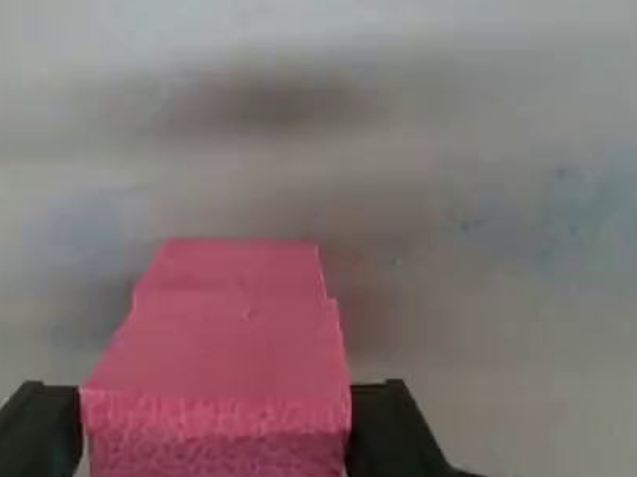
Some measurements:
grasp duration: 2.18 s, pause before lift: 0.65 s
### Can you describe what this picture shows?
A pinkish-red block sits between dark gripper fingers at the bottom left, in front of a blurry grey and beige background with faint bluish patches.

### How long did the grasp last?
2.18 s

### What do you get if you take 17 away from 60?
Taking 17 away from 60 leaves 43.

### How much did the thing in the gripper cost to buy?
The photo can't tell us what it cost.

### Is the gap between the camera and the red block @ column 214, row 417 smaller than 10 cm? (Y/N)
N

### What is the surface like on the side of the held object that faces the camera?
It looks rough and pitted, with a bumpy, foam-like texture.

